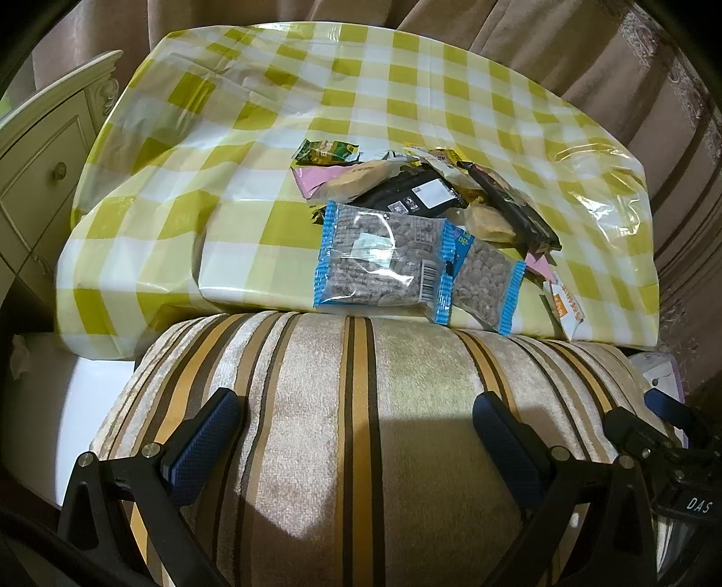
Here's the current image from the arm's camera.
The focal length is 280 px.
How far into the scene is point (x=266, y=133), counting from the camera?

302 millimetres.

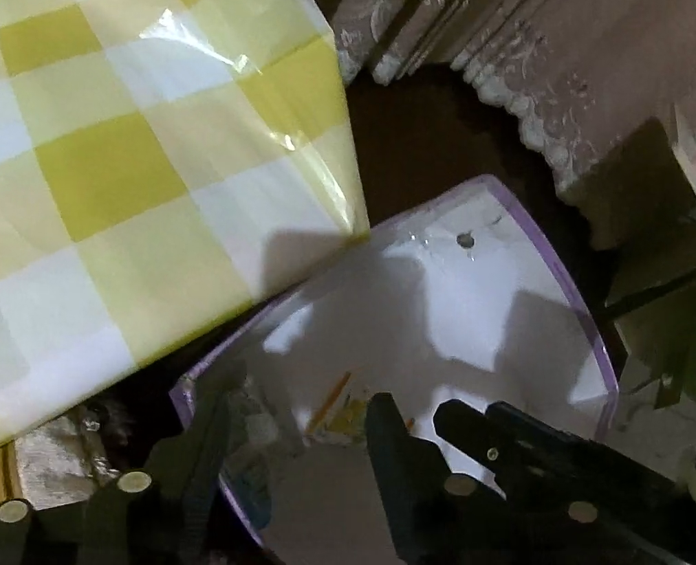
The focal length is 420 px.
How far into the scene is point (x=437, y=83), counting from the camera?

1445 millimetres.

